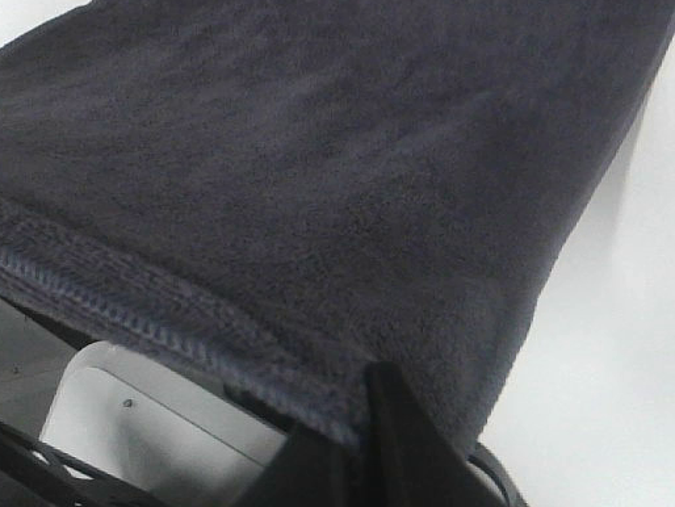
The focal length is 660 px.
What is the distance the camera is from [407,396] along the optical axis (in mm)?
103

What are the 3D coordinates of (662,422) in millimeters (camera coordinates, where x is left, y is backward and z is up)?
(-173, -348, -90)

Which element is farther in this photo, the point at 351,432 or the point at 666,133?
the point at 666,133

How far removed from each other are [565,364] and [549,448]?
1.88 inches

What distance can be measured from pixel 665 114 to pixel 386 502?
13.35 inches

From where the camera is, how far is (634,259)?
354 mm

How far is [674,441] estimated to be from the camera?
1.136 ft

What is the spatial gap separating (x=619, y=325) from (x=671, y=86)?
13.3 cm

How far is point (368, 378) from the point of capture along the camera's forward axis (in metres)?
0.111

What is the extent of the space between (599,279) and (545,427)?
0.289 ft

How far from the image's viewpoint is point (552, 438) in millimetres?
366

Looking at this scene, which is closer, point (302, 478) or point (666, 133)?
point (302, 478)

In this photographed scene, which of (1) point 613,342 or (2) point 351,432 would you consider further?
(1) point 613,342

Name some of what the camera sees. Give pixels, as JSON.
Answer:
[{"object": "towel", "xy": [307, 150]}]

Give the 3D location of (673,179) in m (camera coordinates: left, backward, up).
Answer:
(-0.181, -0.350, 0.040)

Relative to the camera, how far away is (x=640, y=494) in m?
0.351

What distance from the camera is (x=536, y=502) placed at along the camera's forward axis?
368 millimetres

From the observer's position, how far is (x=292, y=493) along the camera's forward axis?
0.077 m
